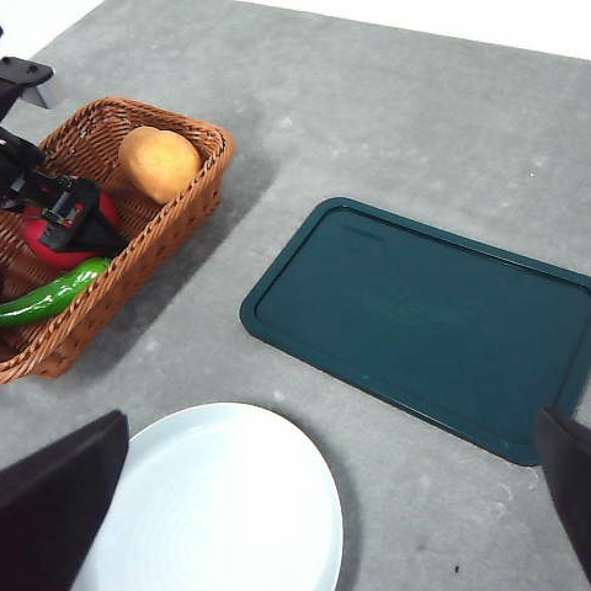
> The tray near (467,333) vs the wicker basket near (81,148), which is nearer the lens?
The tray
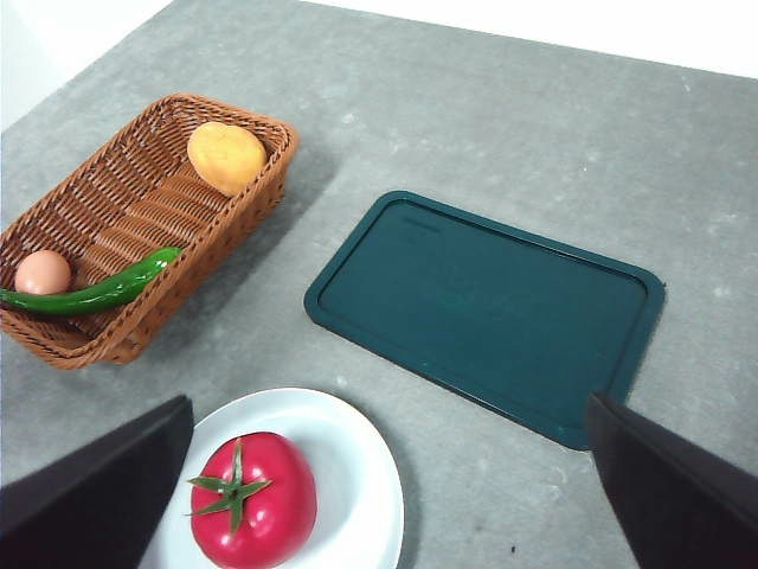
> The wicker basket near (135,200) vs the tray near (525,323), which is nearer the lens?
The tray
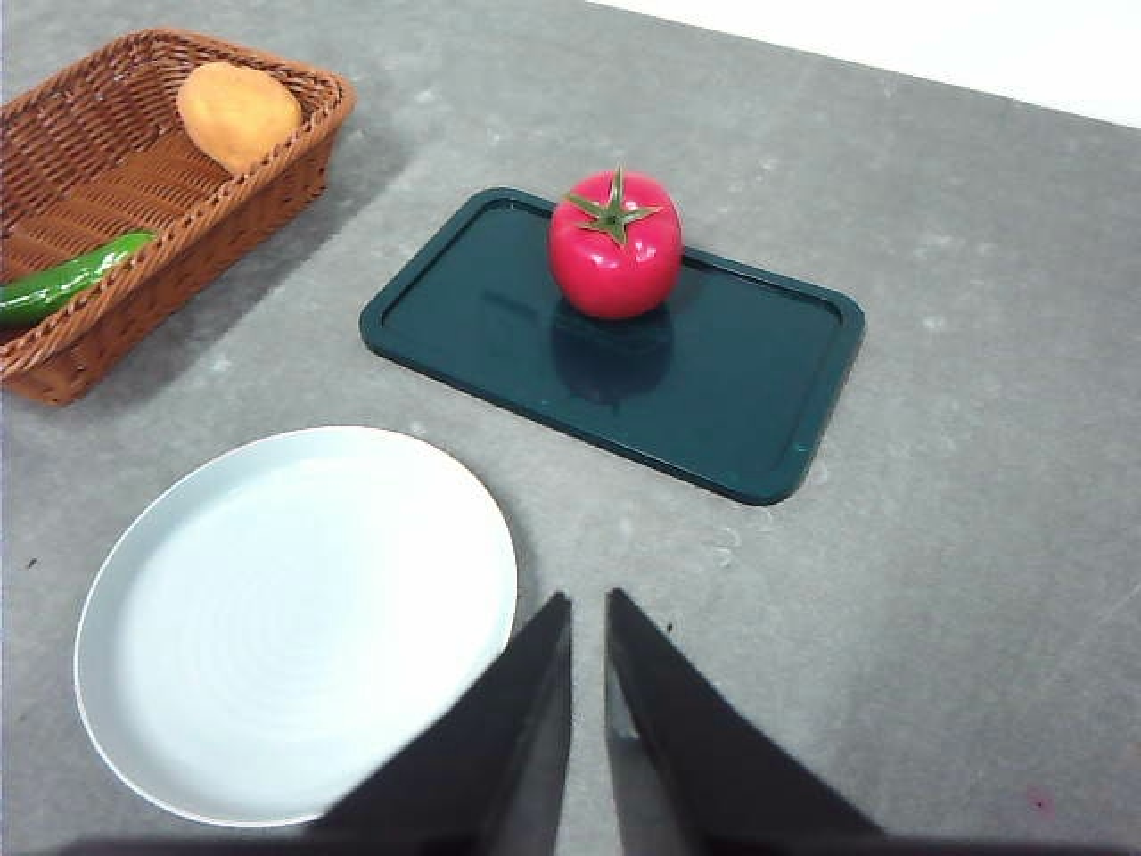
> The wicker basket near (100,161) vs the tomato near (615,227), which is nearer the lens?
The tomato
